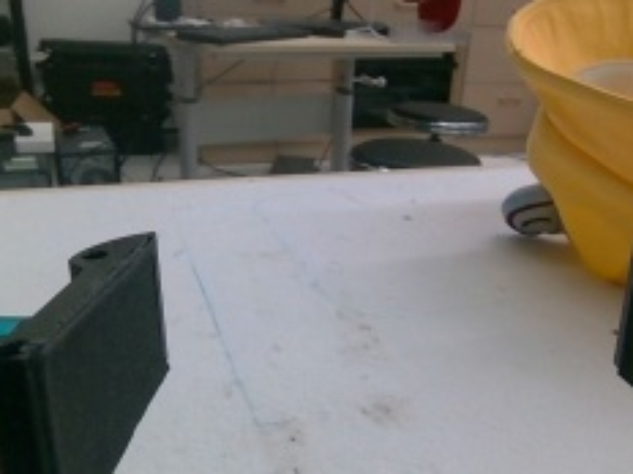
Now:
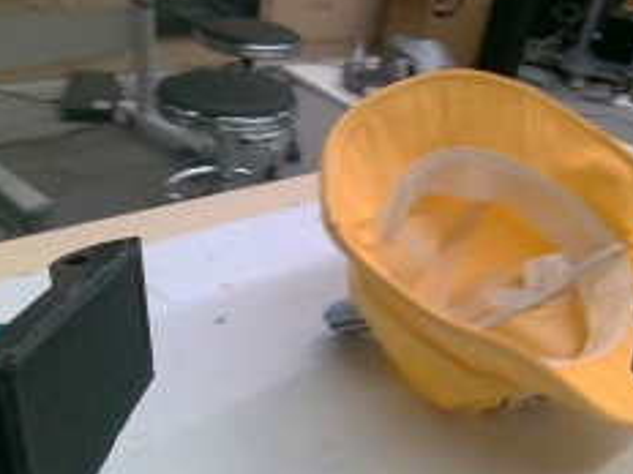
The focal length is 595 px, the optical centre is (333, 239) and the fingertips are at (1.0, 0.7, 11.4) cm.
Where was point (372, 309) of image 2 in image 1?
[550, 156]
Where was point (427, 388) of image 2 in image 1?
[598, 260]
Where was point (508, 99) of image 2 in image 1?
out of view
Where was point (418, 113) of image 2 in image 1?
[599, 20]
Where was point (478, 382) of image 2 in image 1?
out of view
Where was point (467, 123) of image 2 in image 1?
out of view
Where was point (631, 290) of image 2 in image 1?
out of view
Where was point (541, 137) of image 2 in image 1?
out of view
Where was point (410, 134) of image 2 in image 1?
[590, 37]
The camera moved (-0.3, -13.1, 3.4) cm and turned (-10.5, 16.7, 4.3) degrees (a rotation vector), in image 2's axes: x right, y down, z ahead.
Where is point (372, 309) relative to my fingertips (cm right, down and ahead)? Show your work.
In image 1: (550, 156)
Lens distortion: small
Without the rotation = (550, 156) rotated by (10.5, -16.7, -4.3) degrees = (362, 39)
Shift in y = 39 - 309 = -270 px
Pixels from centre = 39 - 239 = -200 px
Depth = (focal length * move down - pixels from centre * move ahead) / shift = (595 * (-13.1) - (-200) * 3.4) / (-270) = (-7794.5 - (-680)) / (-270) = -7114.5 / (-270) = 26.4 cm
Right of the camera = (x - centre x) * depth / focal length = (372 - 333) * 26.4 / 595 = 1.7 cm
Down from the camera = (y - centre y) * depth / focal length = (309 - 239) * 26.4 / 595 = 3.1 cm
From the fingertips = (right, down, depth) - fingertips = (1.7, 3.1, 26.4) - (1.0, 0.7, 11.4) = (0.7, 2.4, 15.0) cm
Between the fingers? no
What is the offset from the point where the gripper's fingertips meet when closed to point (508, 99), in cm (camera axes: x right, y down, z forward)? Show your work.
In image 1: out of view, so can't triangulate
Estimated depth: about 33.4 cm
Right of the camera = (x - centre x) * depth / focal length = (508 - 333) * 33.4 / 595 = 9.8 cm
Down from the camera = (y - centre y) * depth / focal length = (99 - 239) * 33.4 / 595 = -7.9 cm
From the fingertips = (right, down, depth) - fingertips = (9.8, -7.9, 33.4) - (1.0, 0.7, 11.4) = (8.8, -8.6, 22.0) cm
Between the fingers? no
